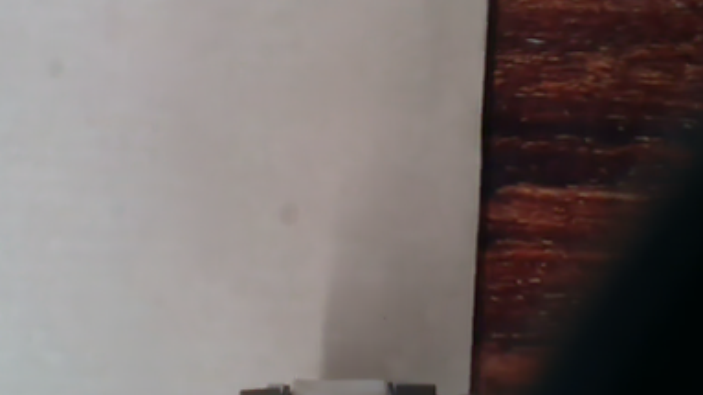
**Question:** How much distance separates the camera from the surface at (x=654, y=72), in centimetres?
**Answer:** about 29.0 centimetres

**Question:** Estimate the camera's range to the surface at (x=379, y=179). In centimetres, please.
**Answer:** about 28.7 centimetres

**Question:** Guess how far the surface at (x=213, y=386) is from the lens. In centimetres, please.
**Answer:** about 29.1 centimetres

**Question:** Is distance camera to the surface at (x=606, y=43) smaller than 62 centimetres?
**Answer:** yes

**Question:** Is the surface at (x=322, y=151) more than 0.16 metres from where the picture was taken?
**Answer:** yes

